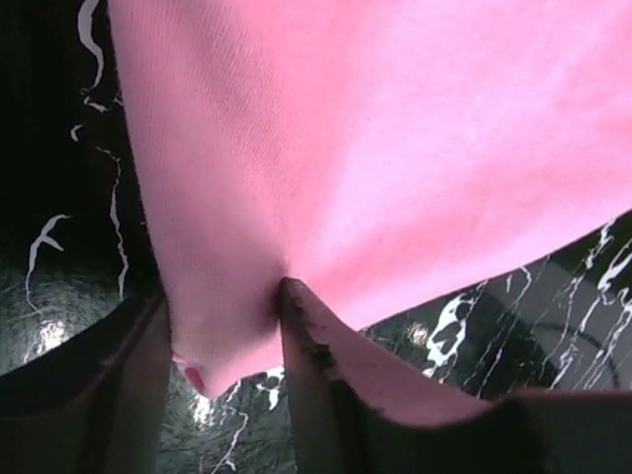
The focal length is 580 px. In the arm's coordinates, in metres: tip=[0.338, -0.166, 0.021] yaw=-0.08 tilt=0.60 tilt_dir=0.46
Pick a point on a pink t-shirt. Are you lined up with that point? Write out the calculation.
Pink t-shirt: at (408, 73)
Spot straight below the gripper: (223, 292)
Offset right in the picture ~ 0.046 m
Offset up in the picture ~ 0.052 m
Picture right, in the arm's axes = (cos(yaw), sin(yaw)) = (cos(-0.08), sin(-0.08)) = (0.997, -0.080)
Picture up, in the arm's axes = (-sin(yaw), cos(yaw)) = (0.080, 0.997)
Move = offset right * picture right + offset up * picture up = 0.046 * (0.997, -0.080) + 0.052 * (0.080, 0.997) = (0.050, 0.048) m
Target = tip + move = (0.338, -0.166) + (0.050, 0.048) = (0.388, -0.118) m
Distance to move = sqrt(0.050**2 + 0.048**2) = 0.069 m
Lined up (within 0.02 m)? 0.069 >= 0.02, so no
